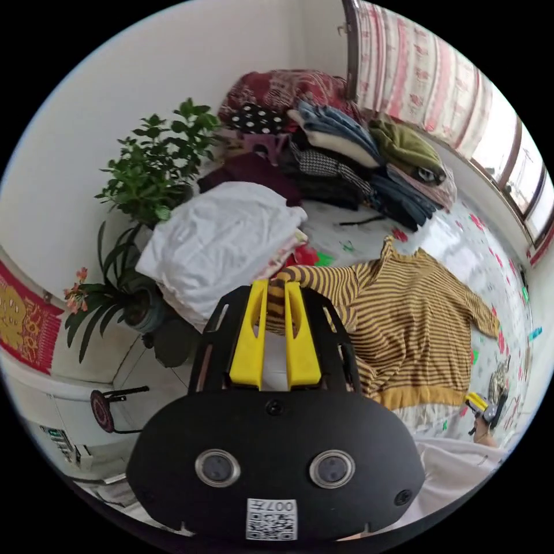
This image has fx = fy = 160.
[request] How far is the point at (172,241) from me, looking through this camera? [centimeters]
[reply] 39.9 cm.
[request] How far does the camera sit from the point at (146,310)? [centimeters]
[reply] 97.4 cm.
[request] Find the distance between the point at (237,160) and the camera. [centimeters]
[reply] 63.1 cm.
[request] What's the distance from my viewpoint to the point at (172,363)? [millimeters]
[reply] 1031 mm.
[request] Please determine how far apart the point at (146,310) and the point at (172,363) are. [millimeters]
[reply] 461 mm.
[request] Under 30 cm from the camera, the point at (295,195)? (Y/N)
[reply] N.
